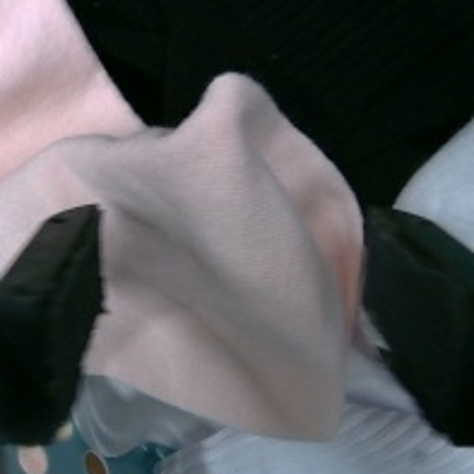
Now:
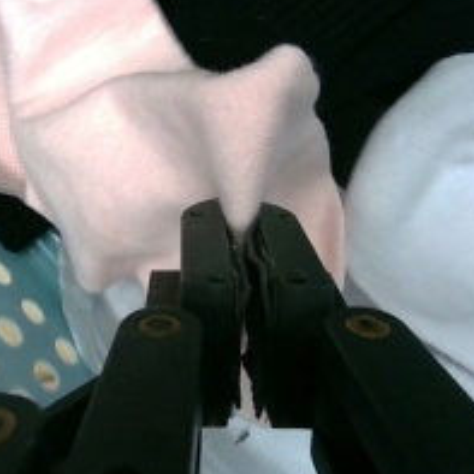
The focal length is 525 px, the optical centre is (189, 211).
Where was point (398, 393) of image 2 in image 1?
on the gripper
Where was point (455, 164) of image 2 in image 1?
out of view
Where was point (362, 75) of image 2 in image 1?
[392, 121]
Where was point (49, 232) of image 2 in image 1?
hidden
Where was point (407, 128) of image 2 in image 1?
[446, 190]
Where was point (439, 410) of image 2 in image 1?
on the gripper
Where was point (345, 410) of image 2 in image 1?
on the gripper
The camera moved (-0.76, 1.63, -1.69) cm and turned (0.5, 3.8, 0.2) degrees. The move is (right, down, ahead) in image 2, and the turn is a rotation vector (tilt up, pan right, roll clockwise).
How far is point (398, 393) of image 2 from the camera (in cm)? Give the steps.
Same point in image 1: it moves with the camera, so can't triangulate
Depth ≈ 5.8 cm
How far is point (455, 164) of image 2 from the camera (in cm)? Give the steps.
Same point in image 1: out of view, so can't triangulate
Depth ≈ 12.8 cm
